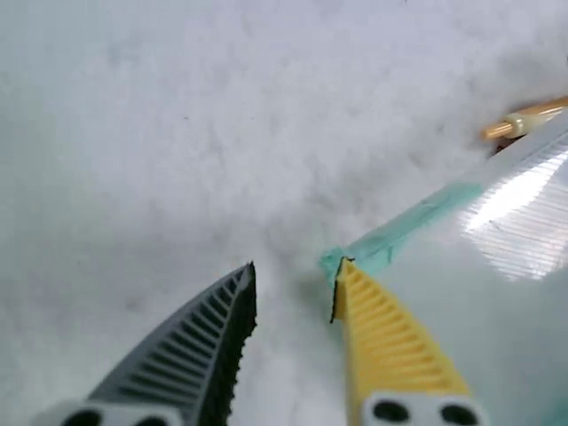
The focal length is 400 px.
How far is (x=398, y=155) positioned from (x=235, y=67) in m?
0.09

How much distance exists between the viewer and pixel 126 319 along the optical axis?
0.18 metres

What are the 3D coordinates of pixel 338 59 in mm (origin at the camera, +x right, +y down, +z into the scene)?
(26, -72, 190)

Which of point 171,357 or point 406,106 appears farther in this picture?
point 406,106

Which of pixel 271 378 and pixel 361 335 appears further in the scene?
pixel 271 378

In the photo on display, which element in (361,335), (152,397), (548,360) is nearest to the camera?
(152,397)

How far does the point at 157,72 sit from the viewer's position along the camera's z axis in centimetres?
18.9

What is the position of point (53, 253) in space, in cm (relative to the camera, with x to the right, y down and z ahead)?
(-10.4, 1.9, 18.2)

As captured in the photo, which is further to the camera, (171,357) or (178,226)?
(178,226)

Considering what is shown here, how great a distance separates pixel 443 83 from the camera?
0.622 feet

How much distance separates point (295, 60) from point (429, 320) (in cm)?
13.3

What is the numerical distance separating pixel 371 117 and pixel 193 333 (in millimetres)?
132

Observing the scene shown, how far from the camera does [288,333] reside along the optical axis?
0.18 metres

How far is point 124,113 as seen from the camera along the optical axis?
0.19 metres

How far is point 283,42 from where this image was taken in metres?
0.19

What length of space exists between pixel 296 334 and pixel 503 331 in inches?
3.51

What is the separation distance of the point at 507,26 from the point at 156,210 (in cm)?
18.8

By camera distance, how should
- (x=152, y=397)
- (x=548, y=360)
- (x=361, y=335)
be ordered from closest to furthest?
(x=152, y=397), (x=361, y=335), (x=548, y=360)

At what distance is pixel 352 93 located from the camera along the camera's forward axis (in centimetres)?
18.9

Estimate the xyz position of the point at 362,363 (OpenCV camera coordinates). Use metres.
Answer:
(0.018, 0.035, 0.092)

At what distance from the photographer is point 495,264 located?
17.6cm

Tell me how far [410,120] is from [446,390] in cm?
13.5

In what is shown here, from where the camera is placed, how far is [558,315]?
6.86 inches
